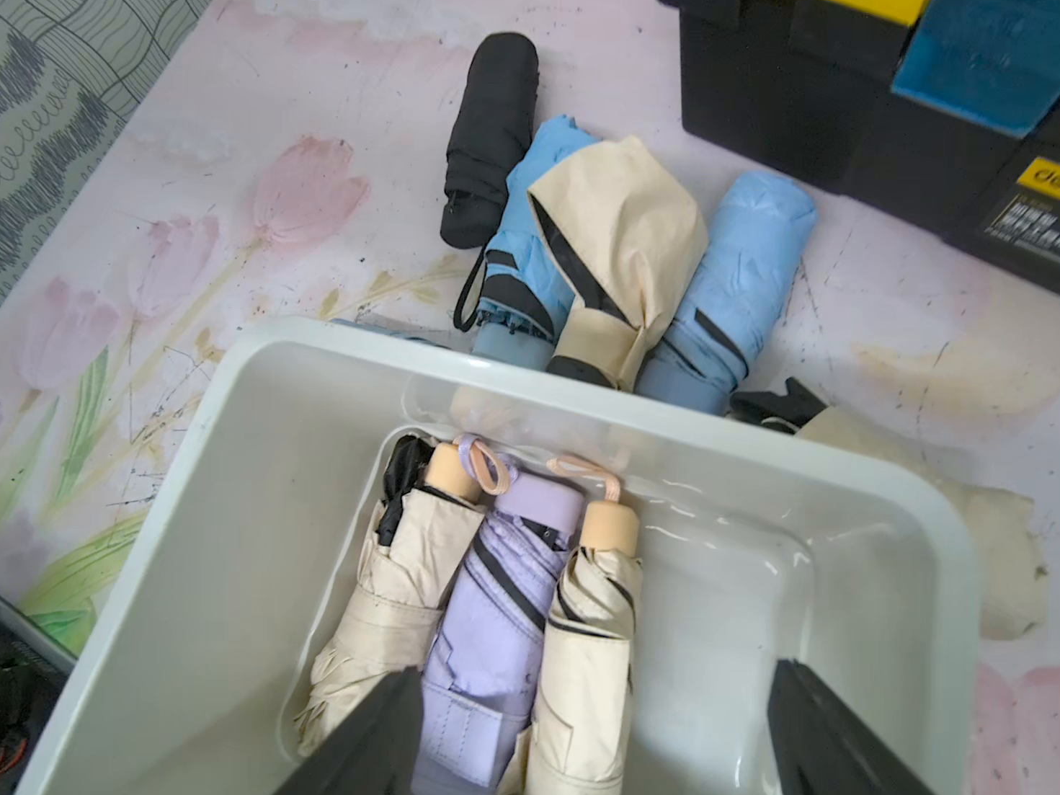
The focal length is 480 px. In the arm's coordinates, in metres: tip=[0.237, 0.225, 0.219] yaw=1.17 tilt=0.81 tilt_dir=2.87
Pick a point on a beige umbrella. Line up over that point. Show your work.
Beige umbrella: pixel (583, 668)
Spot straight below the gripper: (636, 639)
Error right in the image ≈ -0.024 m
Error up in the image ≈ -0.011 m
Image right, in the arm's axes = (cos(yaw), sin(yaw)) = (cos(1.17), sin(1.17)) = (0.390, 0.921)
Image up, in the arm's axes = (-sin(yaw), cos(yaw)) = (-0.921, 0.390)
Move = error right × image right + error up × image up = -0.024 × (0.390, 0.921) + (-0.011) × (-0.921, 0.390) = (0.001, -0.026) m
Goal = tip + move = (0.237, 0.225) + (0.001, -0.026) = (0.238, 0.199) m
Distance to move = √(0.001² + (-0.026)²) = 0.026 m
Lined up before the move (within 0.02 m)? 0.026 ≥ 0.02, so no
